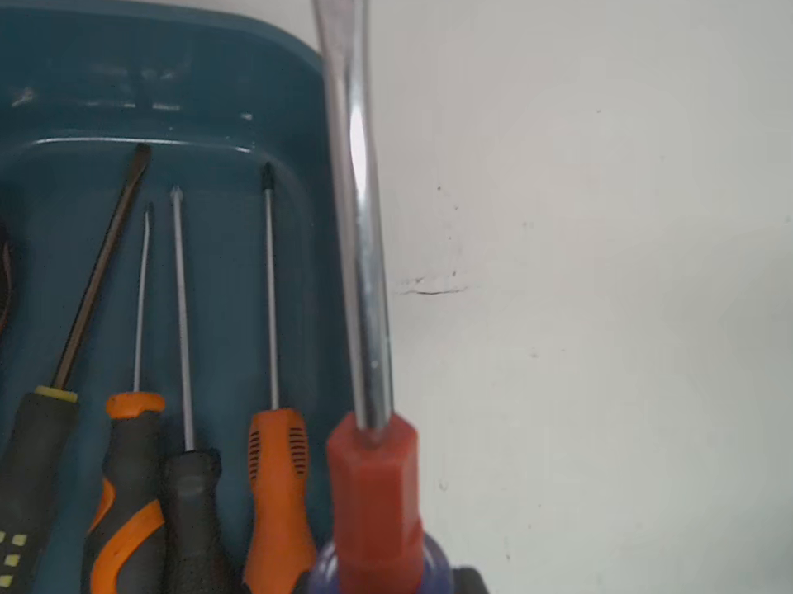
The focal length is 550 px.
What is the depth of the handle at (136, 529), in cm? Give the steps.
Physical size ≈ 2.3 cm
Edge pixels: (91, 524), (163, 532)
Size in the image = √((163 - 91)² + (532 - 524)²) = 72 px
Distance from the camera = focal length · physical size / size in the image = 550 · 2.3 / 72 = 17.6 cm
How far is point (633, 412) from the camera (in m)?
0.26
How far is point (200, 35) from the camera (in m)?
0.19
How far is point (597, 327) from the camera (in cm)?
27.0
